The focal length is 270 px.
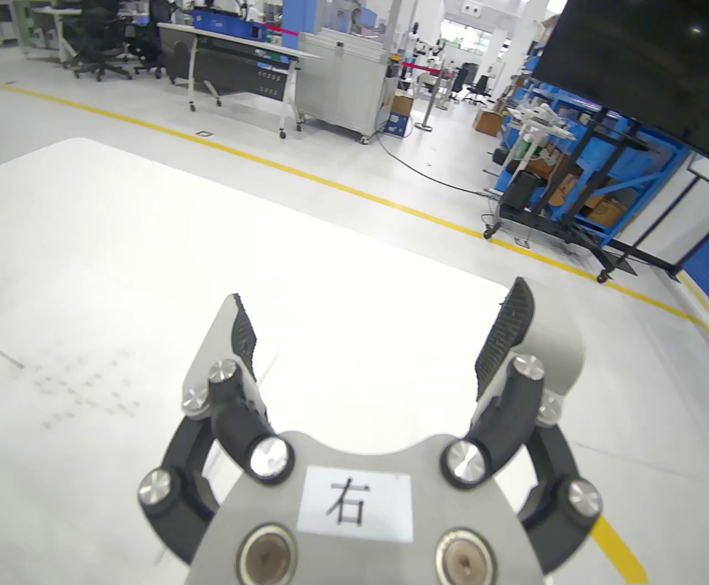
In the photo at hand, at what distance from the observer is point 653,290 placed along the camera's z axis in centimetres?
203.0

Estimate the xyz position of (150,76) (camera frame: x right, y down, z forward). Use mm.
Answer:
(-2983, -2951, 3448)

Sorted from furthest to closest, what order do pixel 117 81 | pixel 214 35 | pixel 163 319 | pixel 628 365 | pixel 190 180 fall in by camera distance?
pixel 117 81 → pixel 214 35 → pixel 628 365 → pixel 190 180 → pixel 163 319

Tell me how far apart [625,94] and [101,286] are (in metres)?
2.401

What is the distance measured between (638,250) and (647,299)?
61.5cm

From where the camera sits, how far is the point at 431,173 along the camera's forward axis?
109.25 inches

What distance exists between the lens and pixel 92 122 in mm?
2126

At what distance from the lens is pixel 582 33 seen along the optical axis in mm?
1275

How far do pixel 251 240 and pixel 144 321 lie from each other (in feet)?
0.633

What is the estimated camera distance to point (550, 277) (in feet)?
6.047

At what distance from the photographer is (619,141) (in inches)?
61.74

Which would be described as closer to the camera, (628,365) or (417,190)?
(628,365)

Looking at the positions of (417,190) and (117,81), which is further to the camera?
(117,81)

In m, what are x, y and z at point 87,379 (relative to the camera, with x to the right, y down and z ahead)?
(-0.275, 0.097, 0.245)

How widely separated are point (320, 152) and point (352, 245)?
2.456m

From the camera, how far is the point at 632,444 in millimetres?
1063

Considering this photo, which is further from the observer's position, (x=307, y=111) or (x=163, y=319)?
(x=307, y=111)

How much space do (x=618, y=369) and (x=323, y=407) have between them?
5.940 ft

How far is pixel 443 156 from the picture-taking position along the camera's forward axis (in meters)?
3.251

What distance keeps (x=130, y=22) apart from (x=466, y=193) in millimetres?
4644

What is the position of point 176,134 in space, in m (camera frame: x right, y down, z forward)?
(-1.618, -1.318, 2.231)

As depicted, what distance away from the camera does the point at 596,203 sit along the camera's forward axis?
2.117 meters

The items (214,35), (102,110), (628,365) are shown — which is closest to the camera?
(628,365)
